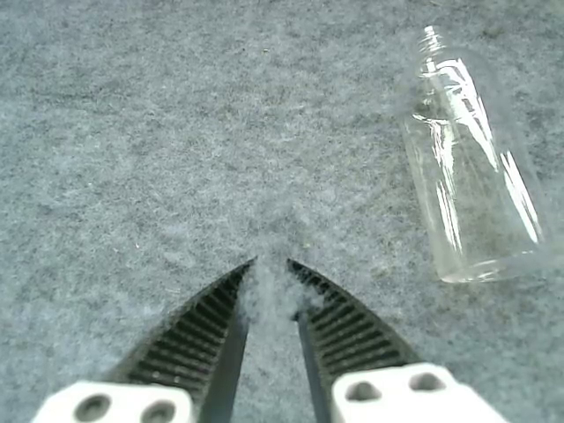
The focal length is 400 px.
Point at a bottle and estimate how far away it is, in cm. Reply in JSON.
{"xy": [474, 176], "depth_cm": 15.4}
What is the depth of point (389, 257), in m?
0.168
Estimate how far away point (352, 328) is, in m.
0.097
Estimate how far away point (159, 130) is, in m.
0.196
